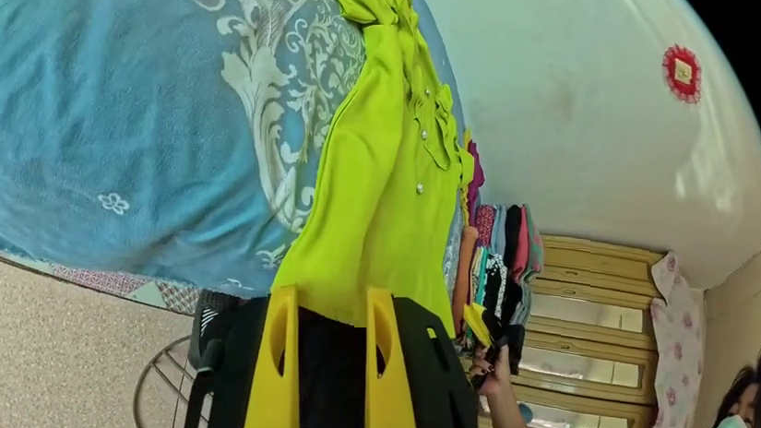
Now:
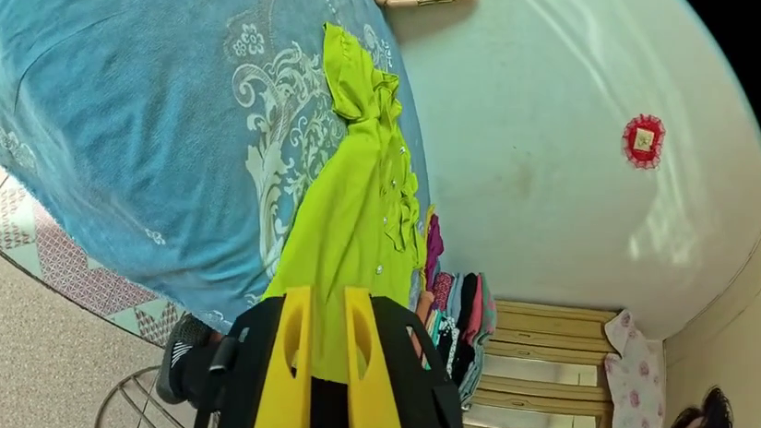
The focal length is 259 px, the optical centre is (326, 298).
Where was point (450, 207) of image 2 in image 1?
[487, 131]
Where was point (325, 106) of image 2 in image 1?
[328, 10]
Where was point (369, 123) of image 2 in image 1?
[386, 28]
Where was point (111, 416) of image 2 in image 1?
[148, 394]
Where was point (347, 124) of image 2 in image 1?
[361, 29]
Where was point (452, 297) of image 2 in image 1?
[496, 232]
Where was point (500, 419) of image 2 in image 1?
[542, 361]
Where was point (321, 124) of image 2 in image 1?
[327, 29]
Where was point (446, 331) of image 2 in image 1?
[494, 270]
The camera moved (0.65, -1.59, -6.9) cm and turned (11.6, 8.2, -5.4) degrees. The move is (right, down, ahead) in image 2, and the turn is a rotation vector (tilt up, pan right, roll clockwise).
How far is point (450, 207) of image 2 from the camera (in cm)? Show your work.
Same point in image 1: (487, 131)
Lens distortion: too large to triangulate
Depth ≈ 131.3 cm
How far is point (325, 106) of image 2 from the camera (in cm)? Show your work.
Same point in image 1: (328, 10)
Lens distortion: too large to triangulate
Depth ≈ 32.5 cm
